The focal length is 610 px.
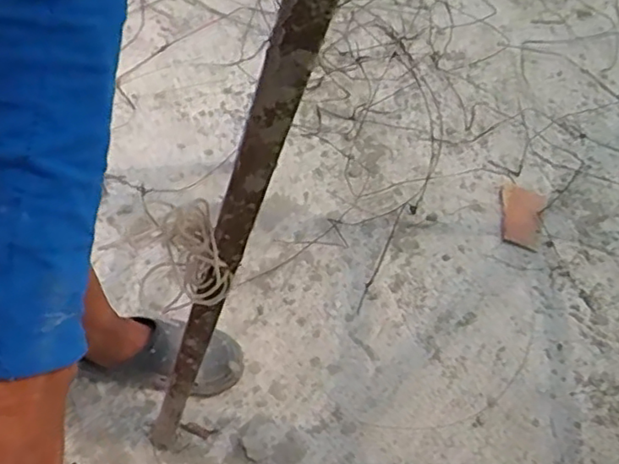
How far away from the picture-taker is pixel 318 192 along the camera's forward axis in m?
1.195

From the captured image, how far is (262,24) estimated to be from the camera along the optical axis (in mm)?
1472

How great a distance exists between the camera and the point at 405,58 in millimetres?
1413

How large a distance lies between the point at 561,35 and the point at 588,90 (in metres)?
0.185

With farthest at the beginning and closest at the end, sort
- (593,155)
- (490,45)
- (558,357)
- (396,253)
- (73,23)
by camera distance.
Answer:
(490,45) → (593,155) → (396,253) → (558,357) → (73,23)

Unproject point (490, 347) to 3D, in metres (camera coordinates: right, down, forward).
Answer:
(0.300, 0.193, 1.003)

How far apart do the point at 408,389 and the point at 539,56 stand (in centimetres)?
90.2

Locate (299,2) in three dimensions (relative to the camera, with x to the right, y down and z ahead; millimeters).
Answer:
(-6, -131, 354)

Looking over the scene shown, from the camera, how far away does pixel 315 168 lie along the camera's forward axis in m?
1.245

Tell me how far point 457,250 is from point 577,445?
1.265ft

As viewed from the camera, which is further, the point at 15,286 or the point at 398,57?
the point at 398,57

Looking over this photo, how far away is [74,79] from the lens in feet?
0.784

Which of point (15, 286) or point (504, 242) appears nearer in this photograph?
point (15, 286)

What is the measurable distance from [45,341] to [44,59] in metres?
0.114

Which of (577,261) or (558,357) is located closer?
(558,357)

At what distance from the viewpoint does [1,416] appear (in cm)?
24.7

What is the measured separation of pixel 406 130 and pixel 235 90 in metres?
0.382

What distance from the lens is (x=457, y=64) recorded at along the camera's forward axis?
56.60 inches

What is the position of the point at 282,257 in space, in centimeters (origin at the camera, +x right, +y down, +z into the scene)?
(-4.8, 4.6, 109.7)

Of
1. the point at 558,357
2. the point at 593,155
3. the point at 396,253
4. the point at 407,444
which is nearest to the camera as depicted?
the point at 407,444

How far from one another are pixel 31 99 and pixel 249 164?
0.228m

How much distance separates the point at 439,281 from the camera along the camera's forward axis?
1087mm

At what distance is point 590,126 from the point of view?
4.436 feet
